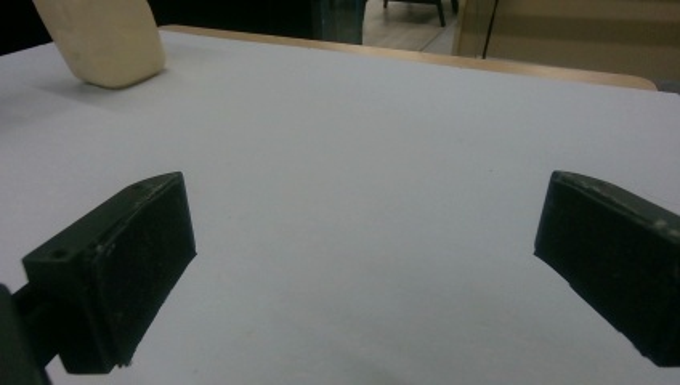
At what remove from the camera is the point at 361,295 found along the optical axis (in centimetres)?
16.8

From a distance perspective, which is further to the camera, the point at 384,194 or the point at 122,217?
the point at 384,194

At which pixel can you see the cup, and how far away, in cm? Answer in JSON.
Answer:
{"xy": [103, 40], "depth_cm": 34.8}

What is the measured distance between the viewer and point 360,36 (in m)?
2.155

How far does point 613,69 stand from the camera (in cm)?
130.0

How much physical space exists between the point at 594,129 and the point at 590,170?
6.6 centimetres

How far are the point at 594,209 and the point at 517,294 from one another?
0.104 meters

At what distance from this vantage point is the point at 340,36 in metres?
1.888

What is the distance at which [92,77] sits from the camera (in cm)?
37.9

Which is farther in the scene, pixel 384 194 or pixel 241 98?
pixel 241 98

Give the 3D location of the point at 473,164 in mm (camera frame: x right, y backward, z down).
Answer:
(96, -248, -20)

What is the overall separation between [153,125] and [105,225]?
0.290 metres

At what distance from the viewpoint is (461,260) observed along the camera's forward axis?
0.181m

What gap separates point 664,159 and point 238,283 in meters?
0.293

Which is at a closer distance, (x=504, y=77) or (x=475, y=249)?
(x=475, y=249)

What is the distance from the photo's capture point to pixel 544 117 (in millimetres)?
297

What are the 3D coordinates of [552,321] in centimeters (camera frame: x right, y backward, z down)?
(9.4, -15.2, 5.7)

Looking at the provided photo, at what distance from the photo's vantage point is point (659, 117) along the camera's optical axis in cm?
28.6
